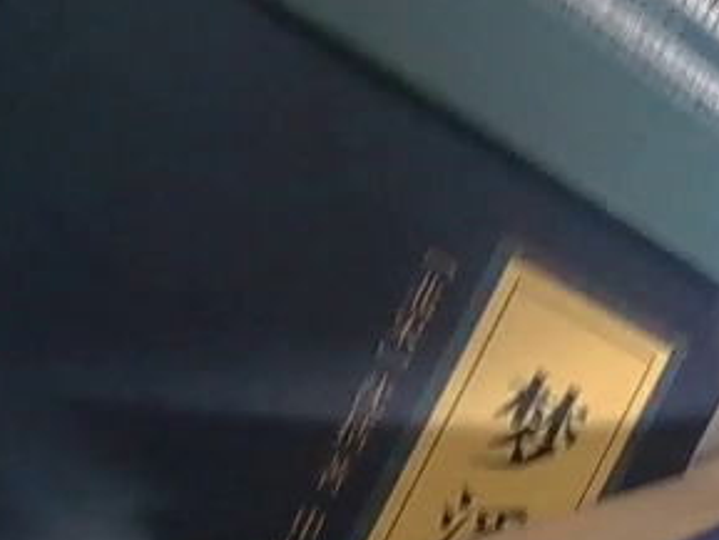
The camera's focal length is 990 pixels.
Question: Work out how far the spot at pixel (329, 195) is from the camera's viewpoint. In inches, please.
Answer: It's 4.8 inches away.

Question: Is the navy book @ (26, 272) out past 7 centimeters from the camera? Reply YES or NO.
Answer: YES

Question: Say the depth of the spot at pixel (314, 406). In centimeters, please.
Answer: The camera is 12.4 centimeters from the spot at pixel (314, 406).

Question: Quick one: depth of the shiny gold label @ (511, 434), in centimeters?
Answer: Roughly 13.2 centimeters.

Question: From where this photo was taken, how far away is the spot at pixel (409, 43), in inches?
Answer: Estimated at 4.8 inches.

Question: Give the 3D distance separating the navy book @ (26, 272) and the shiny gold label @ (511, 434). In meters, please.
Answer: About 0.064 meters, straight-line.

